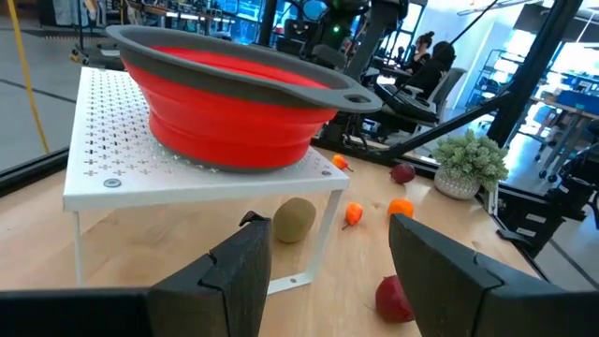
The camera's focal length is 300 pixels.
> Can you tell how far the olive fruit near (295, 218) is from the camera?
about 15.0 in
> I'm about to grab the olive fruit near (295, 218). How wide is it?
about 1.9 in
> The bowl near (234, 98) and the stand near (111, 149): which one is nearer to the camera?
the bowl
